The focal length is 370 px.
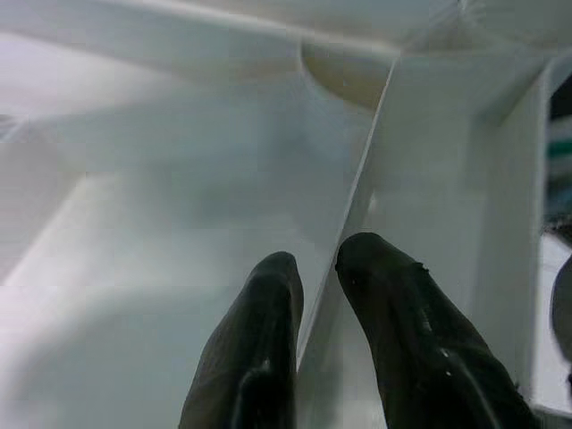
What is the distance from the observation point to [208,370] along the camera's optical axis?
0.062 meters

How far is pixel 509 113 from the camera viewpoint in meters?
0.158

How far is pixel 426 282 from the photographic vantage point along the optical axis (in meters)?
0.071

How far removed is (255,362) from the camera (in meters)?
0.061

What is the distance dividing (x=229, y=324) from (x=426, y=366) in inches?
1.40

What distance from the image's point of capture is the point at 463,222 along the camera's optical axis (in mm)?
150

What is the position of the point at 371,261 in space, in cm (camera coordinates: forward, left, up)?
(8.2, -1.8, -1.1)

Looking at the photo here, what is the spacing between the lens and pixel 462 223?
14.9cm

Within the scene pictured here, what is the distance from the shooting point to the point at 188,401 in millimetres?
60

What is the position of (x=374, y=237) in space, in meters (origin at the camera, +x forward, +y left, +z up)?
(0.094, -0.022, -0.006)

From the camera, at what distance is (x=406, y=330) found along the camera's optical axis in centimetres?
6.5

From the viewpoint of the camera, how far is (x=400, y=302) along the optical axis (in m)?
0.069

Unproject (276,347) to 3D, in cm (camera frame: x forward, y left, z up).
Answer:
(6.4, 0.2, -2.4)

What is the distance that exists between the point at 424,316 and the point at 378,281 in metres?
0.014
